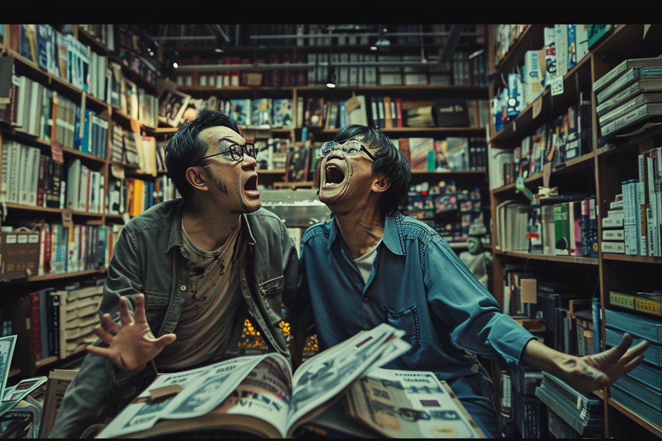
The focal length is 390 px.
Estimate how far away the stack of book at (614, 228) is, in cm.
167.4
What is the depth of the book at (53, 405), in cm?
122.6
